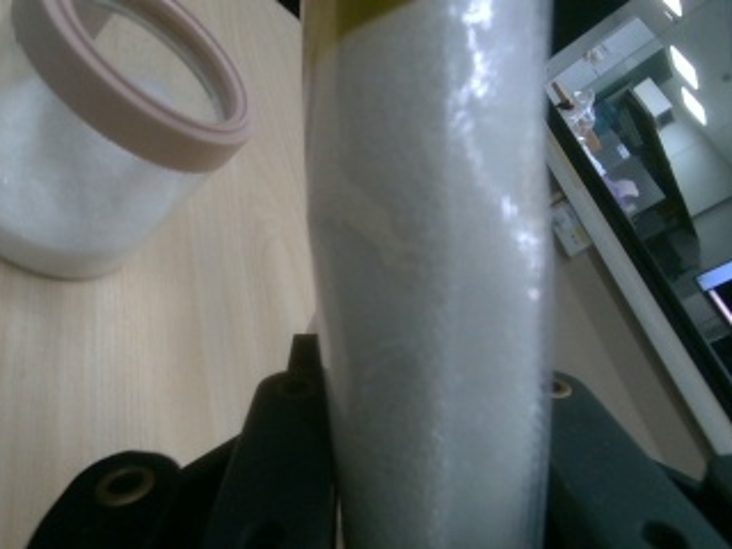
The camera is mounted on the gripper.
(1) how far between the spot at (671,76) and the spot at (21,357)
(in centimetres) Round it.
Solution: ~322 centimetres
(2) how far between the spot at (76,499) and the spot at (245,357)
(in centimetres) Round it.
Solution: ~19 centimetres
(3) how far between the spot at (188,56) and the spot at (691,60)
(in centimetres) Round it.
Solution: ~319 centimetres
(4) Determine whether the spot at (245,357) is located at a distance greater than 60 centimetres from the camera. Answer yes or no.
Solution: no
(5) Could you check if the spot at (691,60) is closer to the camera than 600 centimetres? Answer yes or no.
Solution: yes
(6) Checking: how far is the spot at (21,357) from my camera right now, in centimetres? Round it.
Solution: ~17 centimetres
